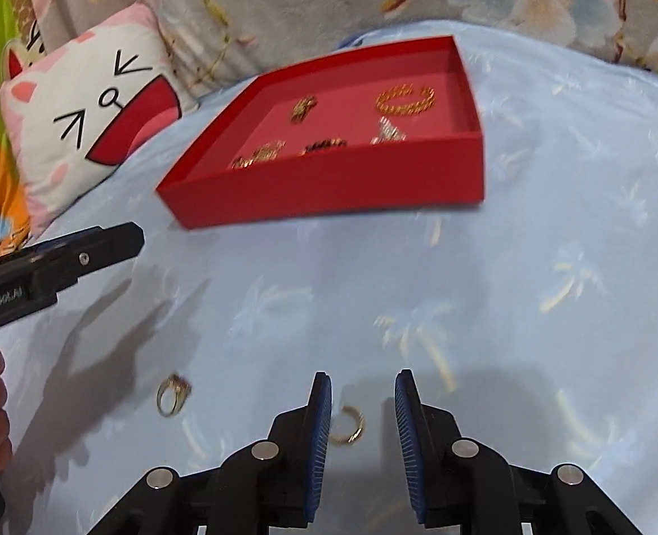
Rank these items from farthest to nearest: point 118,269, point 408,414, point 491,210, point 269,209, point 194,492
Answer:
point 118,269, point 269,209, point 491,210, point 408,414, point 194,492

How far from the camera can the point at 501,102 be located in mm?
287

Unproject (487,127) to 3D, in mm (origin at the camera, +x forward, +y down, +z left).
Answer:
(276, -131, -140)

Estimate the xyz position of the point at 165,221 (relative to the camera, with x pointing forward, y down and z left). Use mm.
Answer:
(310, -47, 159)

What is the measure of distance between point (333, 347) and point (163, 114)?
53.6 centimetres

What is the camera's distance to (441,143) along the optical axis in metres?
0.174

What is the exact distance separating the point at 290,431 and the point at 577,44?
0.506 meters

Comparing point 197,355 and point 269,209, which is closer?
point 197,355

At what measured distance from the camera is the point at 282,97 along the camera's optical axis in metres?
0.413

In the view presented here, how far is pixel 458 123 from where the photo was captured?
0.868ft

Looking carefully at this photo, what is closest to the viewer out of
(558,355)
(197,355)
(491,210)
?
(558,355)

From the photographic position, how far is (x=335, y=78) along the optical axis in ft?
1.245

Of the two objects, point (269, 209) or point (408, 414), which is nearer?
point (408, 414)

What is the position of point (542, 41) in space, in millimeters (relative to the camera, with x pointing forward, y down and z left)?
(297, -283, -246)

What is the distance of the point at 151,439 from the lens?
0.153 m

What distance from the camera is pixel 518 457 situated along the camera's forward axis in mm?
106

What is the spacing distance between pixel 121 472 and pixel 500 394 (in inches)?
7.81

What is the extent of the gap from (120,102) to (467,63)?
51.8 centimetres

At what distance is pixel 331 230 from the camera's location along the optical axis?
231 millimetres

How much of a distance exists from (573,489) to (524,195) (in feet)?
0.665

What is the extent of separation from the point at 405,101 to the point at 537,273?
23.2cm

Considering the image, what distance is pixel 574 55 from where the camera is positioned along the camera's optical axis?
0.899 feet

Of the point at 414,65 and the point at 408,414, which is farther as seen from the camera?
the point at 414,65
